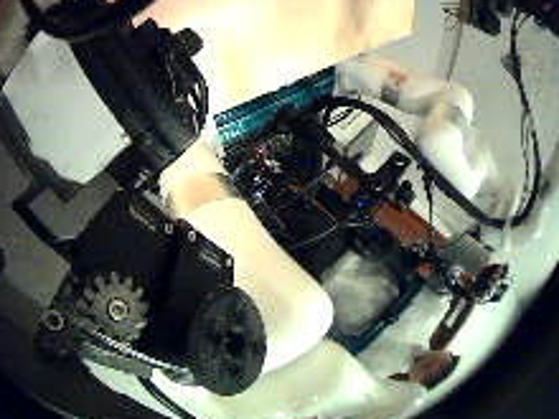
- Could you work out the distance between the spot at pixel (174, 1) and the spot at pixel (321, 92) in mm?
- 396 mm
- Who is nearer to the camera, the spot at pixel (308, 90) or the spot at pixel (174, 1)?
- The spot at pixel (174, 1)
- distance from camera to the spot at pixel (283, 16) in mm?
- 170 mm
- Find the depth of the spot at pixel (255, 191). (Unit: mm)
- 651 mm
